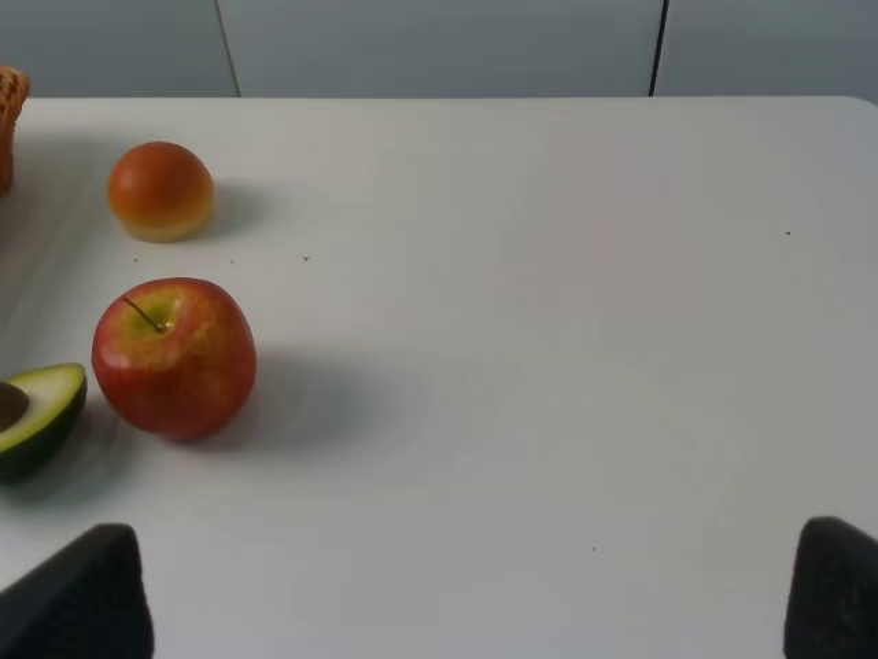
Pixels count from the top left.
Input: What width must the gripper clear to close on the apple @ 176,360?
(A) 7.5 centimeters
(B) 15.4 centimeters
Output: A
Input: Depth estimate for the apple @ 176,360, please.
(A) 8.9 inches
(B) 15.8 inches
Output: B
